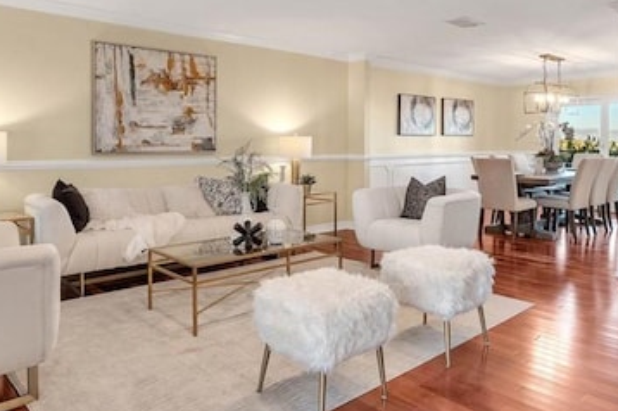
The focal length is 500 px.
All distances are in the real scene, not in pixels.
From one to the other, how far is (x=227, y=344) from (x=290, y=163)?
3.23 metres

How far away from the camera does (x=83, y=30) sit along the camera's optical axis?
4409 mm

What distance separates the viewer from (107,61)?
456 centimetres

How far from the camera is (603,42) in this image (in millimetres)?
5878

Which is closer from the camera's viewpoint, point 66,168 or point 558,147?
point 66,168

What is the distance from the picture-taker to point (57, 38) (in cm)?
429

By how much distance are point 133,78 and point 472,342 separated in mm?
3731

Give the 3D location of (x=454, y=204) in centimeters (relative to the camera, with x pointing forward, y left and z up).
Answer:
(409, -119, 3)

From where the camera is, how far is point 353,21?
482 cm

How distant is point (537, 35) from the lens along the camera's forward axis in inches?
215

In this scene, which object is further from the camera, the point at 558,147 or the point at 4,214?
the point at 558,147

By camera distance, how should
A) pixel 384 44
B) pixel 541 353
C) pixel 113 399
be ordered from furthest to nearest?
1. pixel 384 44
2. pixel 541 353
3. pixel 113 399

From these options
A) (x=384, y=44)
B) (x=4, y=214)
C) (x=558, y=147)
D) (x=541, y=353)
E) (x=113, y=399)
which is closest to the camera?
(x=113, y=399)

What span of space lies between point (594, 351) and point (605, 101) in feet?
22.5

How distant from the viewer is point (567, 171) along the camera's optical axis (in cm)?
715

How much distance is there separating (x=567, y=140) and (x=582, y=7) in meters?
4.00

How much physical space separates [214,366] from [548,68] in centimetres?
759

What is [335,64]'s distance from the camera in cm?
660

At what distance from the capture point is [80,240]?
3.92 m

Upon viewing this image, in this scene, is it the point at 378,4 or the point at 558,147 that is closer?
the point at 378,4

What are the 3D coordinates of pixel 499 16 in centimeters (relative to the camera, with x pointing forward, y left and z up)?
(463, -185, 184)

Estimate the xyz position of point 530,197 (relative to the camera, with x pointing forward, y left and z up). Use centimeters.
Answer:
(629, -277, 13)

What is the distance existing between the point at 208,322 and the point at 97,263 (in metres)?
1.21
